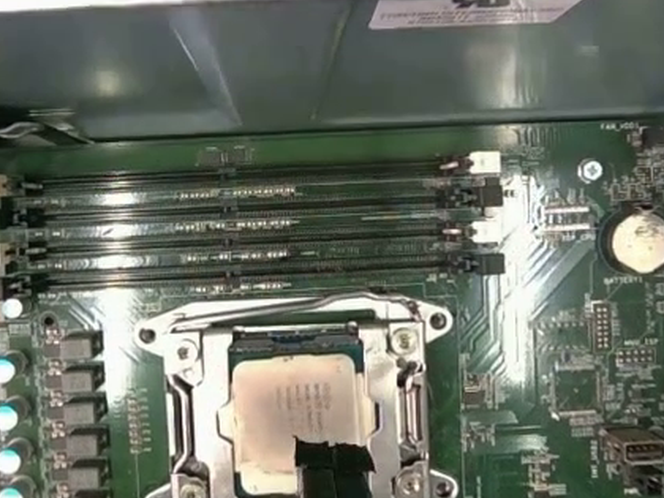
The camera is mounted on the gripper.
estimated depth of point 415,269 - 20.7cm
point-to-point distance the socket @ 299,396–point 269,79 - 10.4cm
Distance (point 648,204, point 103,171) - 17.7cm
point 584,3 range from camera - 9.4cm
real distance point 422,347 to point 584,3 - 13.1cm
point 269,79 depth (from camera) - 13.7cm
